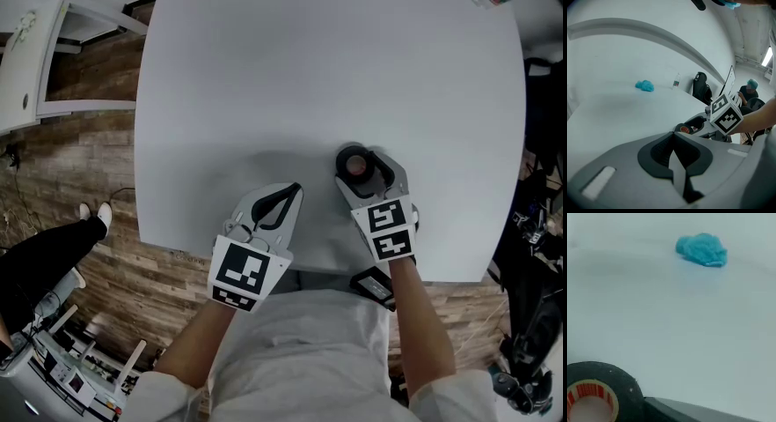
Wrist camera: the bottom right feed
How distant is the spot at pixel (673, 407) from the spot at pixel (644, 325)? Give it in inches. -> 4.2 inches.
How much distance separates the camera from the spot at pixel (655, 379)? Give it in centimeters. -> 12.8 centimeters.
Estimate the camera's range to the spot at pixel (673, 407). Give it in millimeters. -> 94 millimeters.
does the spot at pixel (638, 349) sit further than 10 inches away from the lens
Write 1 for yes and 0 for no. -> 0
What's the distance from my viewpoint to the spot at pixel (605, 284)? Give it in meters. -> 0.252 meters.
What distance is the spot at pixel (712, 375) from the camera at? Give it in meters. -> 0.148 meters.
